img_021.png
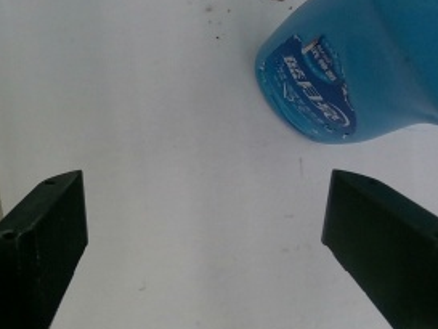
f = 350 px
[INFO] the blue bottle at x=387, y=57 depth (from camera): 5.3 inches
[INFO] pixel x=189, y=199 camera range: 10.6 inches
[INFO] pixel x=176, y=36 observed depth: 10.4 inches
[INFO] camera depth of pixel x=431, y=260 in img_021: 2.9 inches
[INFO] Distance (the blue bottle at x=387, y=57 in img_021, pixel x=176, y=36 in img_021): 6.7 inches
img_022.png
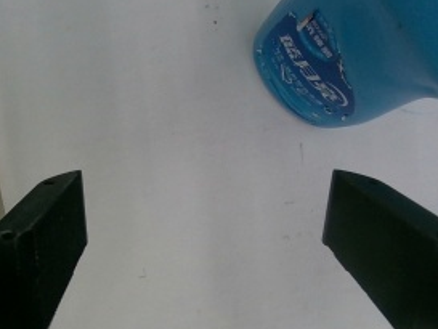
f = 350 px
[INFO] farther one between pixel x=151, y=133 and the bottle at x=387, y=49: pixel x=151, y=133
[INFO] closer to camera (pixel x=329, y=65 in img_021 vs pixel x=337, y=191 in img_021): pixel x=337, y=191 in img_021
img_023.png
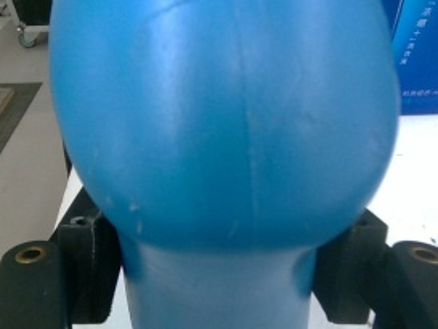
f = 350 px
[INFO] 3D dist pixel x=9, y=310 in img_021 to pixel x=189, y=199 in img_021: 8.1 inches
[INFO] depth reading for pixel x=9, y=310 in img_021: 2.6 inches
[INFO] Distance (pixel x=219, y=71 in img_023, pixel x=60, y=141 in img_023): 56.6 inches
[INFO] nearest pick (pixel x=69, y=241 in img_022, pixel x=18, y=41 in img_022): pixel x=69, y=241 in img_022
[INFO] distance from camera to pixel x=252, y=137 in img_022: 10.7 inches
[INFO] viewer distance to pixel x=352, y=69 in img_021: 6.2 inches
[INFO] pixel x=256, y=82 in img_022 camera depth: 10.7 inches
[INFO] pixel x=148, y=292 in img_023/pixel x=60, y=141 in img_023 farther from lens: pixel x=60, y=141 in img_023
